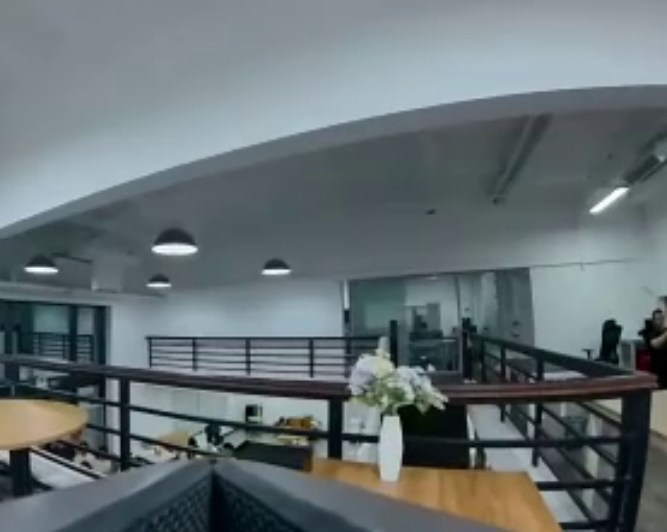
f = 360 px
Q: Give the 3D distance separating the spot at (22, 429) and the spot at (434, 3).
A: Around 2.89 m.
Q: Which of the spot at (434, 3) and the spot at (15, 136) is at the front, depth-wise?
A: The spot at (434, 3) is closer.
Q: Give me the depth of the spot at (22, 429).
A: Maybe 1.18 m.
